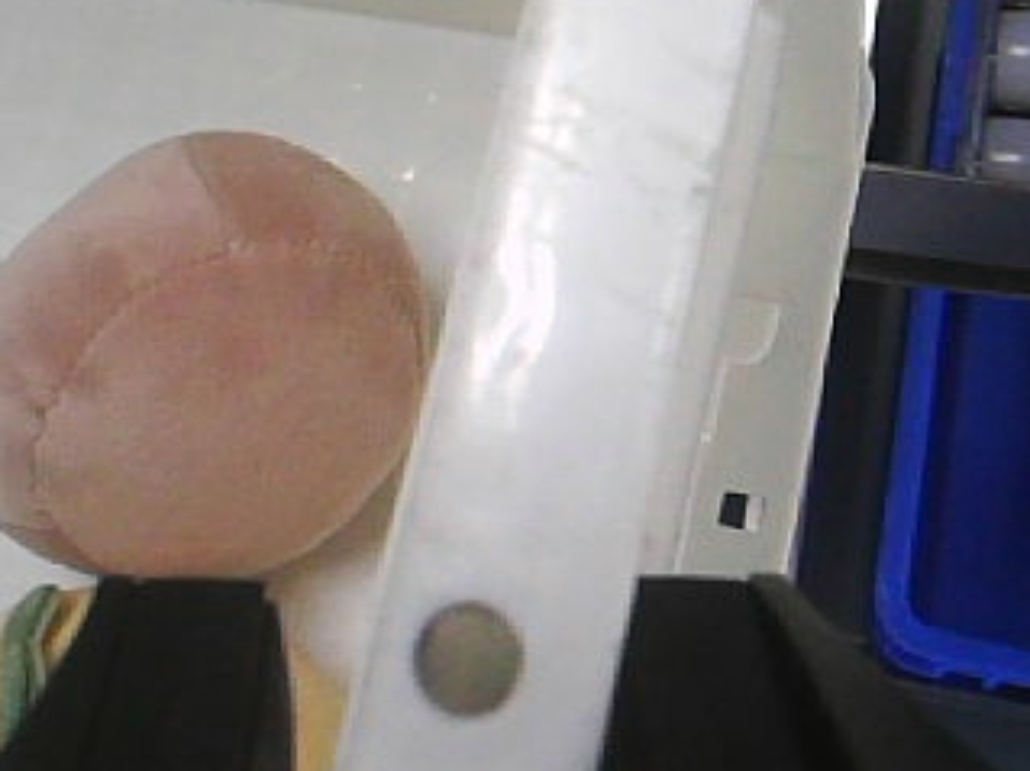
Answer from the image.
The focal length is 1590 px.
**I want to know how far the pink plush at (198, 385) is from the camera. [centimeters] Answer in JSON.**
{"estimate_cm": 27.8}

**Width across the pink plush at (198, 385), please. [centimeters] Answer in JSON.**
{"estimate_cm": 9.2}

